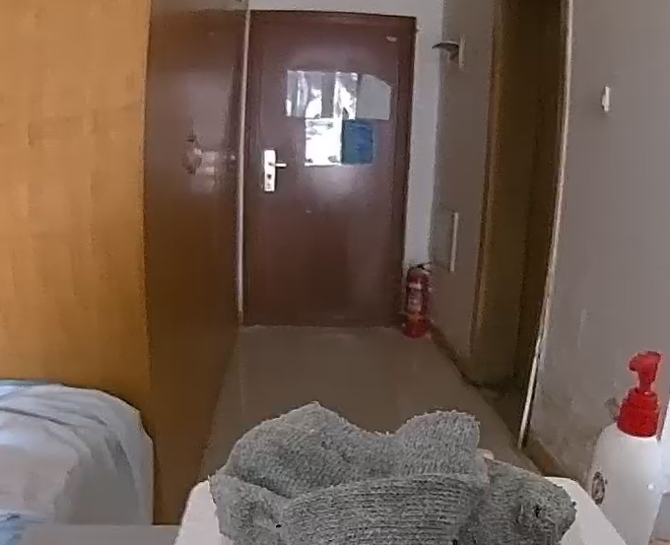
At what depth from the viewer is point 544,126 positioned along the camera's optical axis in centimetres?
242.6

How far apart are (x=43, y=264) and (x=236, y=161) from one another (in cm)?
236.5

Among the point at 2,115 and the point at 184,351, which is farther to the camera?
the point at 184,351

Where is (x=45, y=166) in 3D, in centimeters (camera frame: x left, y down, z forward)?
(63.9, -26.2, 123.7)

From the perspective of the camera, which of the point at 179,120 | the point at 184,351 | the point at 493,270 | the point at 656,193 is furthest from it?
the point at 493,270

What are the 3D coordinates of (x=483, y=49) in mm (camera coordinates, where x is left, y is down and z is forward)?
(-721, -1158, 2886)

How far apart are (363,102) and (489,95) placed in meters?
1.119

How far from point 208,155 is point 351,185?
64.72 inches

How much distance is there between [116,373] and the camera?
1329mm

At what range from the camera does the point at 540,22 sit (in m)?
2.559

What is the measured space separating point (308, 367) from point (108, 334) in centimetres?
191.1

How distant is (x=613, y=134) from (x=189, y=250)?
4.481 ft

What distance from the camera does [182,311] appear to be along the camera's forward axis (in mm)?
1795

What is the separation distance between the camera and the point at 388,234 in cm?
388.6

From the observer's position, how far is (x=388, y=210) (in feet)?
12.667

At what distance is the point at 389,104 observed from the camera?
12.285 feet

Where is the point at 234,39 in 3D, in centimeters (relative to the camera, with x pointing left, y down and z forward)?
(51.9, -122.4, 297.1)

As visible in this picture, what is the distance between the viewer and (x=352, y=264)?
3.892 m

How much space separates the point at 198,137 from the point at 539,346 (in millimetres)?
1434

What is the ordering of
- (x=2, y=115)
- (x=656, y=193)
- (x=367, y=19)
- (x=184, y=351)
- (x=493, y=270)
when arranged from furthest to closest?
(x=367, y=19)
(x=493, y=270)
(x=184, y=351)
(x=656, y=193)
(x=2, y=115)

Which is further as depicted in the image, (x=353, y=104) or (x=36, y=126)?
(x=353, y=104)

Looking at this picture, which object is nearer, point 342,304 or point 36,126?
point 36,126

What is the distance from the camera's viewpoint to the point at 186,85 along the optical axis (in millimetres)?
1729
